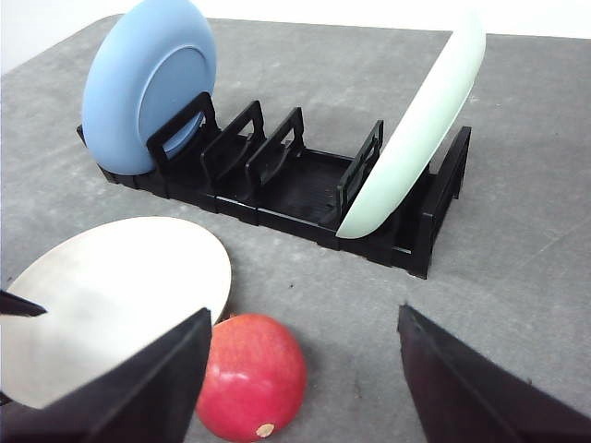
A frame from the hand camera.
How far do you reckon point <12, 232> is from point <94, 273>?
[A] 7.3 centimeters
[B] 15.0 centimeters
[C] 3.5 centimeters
B
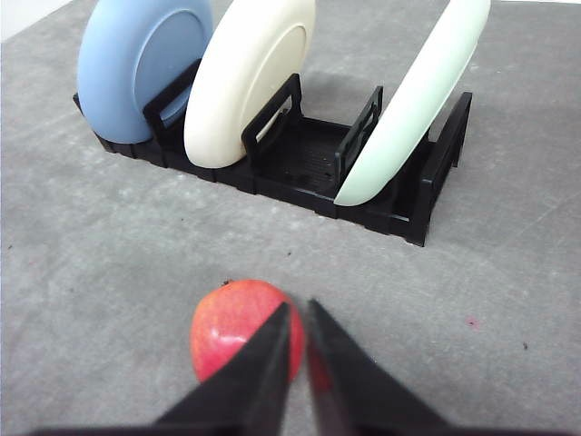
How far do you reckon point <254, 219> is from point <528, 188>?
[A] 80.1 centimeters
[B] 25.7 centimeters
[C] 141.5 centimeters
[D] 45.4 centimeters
B
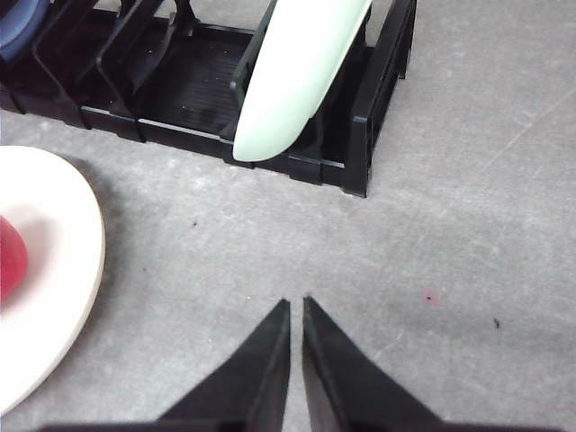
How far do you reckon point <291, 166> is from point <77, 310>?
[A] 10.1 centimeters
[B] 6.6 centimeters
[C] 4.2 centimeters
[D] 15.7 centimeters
D
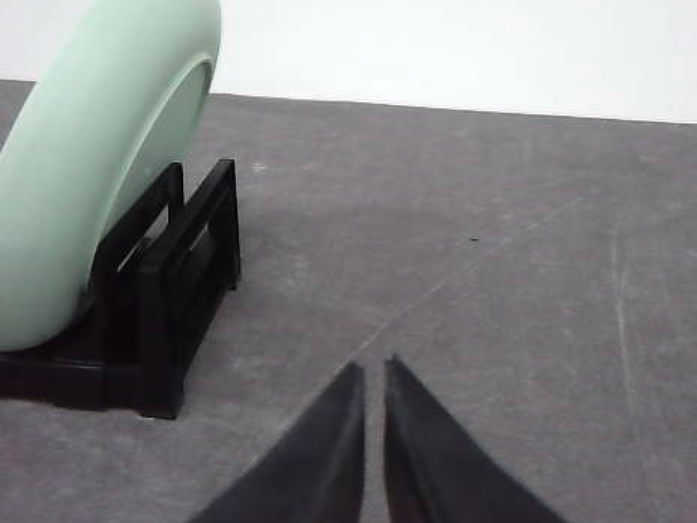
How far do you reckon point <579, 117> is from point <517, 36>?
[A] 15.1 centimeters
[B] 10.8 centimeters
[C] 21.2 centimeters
B
